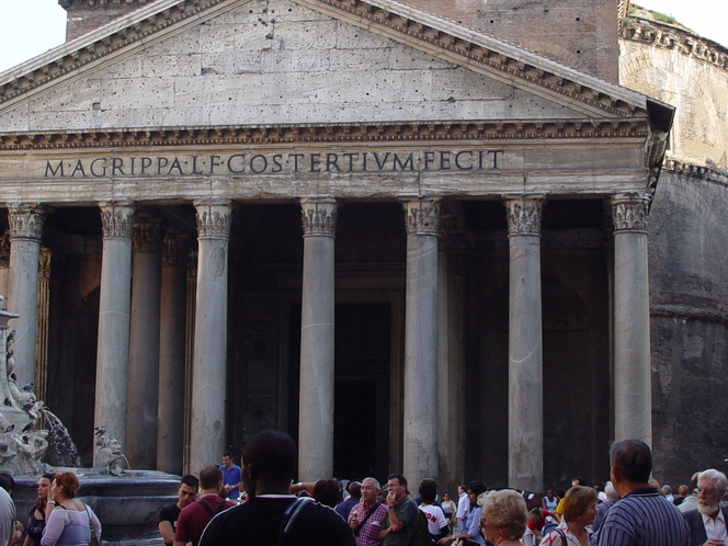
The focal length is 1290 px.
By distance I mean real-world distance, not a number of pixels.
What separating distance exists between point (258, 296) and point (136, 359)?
575 cm

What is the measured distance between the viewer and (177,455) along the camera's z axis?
27490mm

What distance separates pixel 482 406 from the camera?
30.2 m

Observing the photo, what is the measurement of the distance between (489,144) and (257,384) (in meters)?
10.2

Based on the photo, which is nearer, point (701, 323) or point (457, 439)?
point (457, 439)

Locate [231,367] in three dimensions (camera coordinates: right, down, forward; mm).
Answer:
(-3161, 2264, 30988)

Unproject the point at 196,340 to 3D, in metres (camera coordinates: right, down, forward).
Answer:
(-3.14, 1.26, 24.27)

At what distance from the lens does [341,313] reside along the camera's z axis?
31726 mm

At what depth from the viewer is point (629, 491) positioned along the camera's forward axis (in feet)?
16.6

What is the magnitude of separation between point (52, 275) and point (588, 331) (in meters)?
12.6

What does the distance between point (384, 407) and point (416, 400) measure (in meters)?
7.91

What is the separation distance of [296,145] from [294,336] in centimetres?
852

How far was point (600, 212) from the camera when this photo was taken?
29253mm

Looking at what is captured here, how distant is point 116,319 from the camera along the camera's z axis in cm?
2452

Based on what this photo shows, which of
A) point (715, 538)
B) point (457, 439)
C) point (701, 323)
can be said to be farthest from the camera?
point (701, 323)

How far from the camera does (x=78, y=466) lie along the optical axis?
16720 millimetres

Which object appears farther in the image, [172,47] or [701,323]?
[701,323]

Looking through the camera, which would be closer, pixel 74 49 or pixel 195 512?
pixel 195 512

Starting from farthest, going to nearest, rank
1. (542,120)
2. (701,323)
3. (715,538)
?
(701,323) → (542,120) → (715,538)

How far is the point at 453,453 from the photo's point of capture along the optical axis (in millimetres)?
26391

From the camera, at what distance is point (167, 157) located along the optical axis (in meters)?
24.8

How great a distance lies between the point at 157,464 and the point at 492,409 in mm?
8012

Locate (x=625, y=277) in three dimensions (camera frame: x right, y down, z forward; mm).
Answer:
(4718, 87, 23279)
